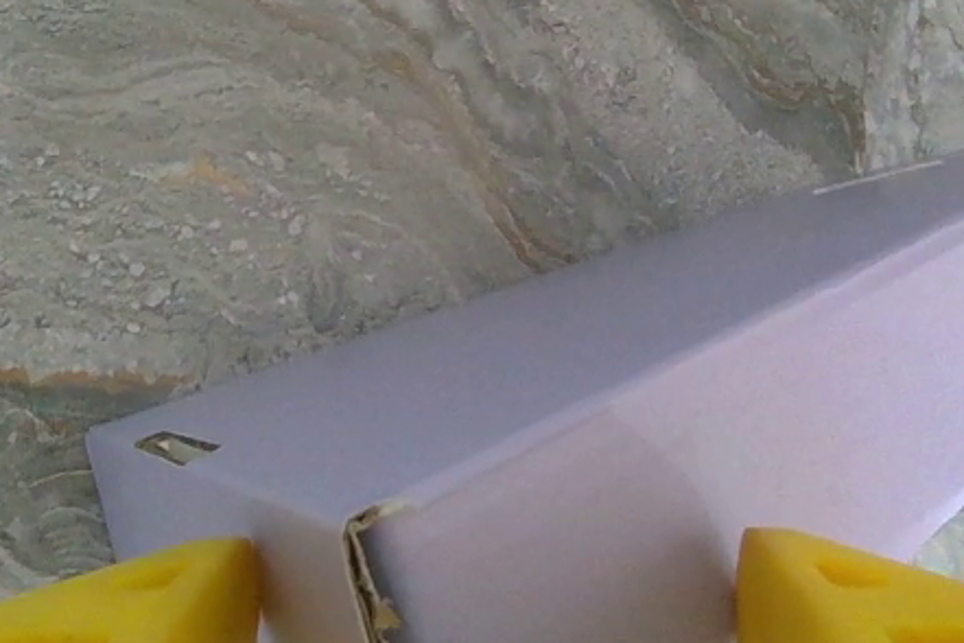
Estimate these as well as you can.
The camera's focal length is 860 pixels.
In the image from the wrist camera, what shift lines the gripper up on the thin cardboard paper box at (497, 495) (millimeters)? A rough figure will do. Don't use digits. right by zero millimetres; up by sixteen millimetres
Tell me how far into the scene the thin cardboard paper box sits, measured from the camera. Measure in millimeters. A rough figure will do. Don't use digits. eighty-three millimetres
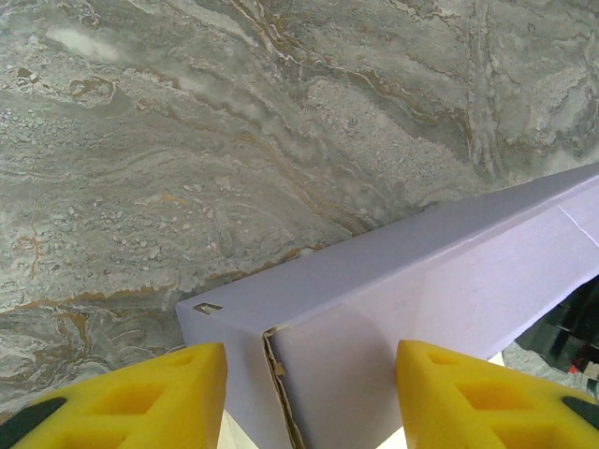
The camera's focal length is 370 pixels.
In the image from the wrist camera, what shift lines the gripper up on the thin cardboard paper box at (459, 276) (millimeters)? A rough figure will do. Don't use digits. right by forty-nine millimetres; up by five millimetres
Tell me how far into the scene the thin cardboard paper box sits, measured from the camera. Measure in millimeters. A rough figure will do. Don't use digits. one hundred twenty millimetres
